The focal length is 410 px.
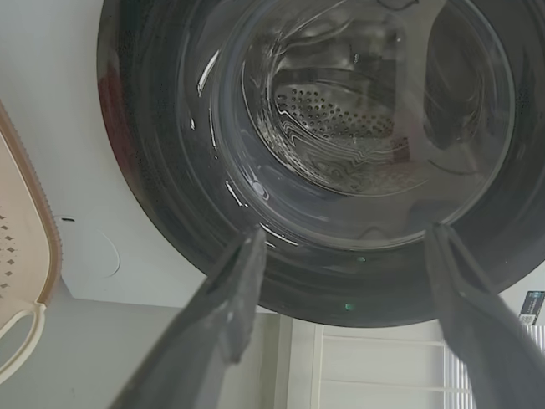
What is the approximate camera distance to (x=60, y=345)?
0.741 m

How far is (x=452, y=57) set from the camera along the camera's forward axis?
395mm

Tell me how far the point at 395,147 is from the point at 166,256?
34.9cm

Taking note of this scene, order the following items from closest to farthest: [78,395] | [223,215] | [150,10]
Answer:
[150,10], [223,215], [78,395]

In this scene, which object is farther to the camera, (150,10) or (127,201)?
(127,201)

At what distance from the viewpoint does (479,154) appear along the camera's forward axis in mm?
413

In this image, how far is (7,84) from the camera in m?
0.521

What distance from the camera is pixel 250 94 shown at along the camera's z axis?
0.488 meters

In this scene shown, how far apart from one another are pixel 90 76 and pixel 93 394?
23.76 inches

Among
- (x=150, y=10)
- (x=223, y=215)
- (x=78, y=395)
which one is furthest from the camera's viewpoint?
(x=78, y=395)

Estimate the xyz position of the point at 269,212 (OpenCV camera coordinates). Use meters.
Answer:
(-0.003, 0.011, 0.506)

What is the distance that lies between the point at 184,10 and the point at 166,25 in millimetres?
22

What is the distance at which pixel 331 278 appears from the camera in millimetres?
493

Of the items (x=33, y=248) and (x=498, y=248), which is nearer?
(x=498, y=248)

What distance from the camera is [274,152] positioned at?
53.2cm

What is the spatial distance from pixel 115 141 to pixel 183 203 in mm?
92

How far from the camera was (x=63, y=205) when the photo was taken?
606 mm

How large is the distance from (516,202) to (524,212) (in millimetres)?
12

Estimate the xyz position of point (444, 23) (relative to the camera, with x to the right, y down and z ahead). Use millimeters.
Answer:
(165, -177, 377)

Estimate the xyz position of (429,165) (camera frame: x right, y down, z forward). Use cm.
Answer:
(18.5, -4.7, 46.8)

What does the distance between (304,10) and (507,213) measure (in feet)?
0.983

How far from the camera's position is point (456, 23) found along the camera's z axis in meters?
0.370

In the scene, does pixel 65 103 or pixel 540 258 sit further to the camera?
pixel 65 103
